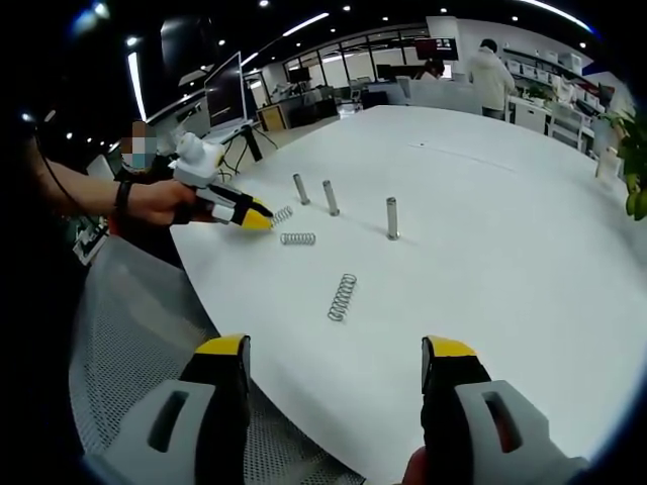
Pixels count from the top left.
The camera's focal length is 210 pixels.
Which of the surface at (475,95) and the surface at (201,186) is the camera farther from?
The surface at (475,95)

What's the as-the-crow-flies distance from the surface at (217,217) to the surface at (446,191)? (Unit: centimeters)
Approximately 37.6 cm

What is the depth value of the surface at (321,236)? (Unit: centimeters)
Approximately 31.0 cm

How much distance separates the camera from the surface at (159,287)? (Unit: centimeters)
Approximately 26.3 cm

